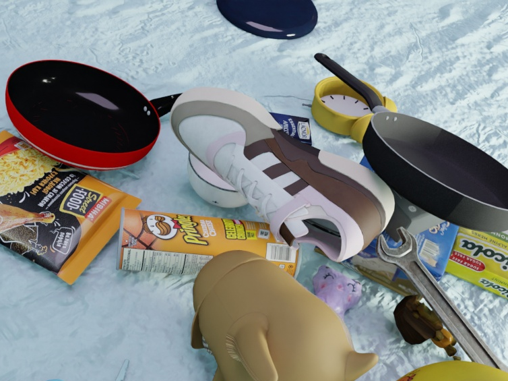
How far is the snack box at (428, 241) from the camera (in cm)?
84.8
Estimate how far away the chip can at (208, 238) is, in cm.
75.1
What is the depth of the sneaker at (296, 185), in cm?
72.1
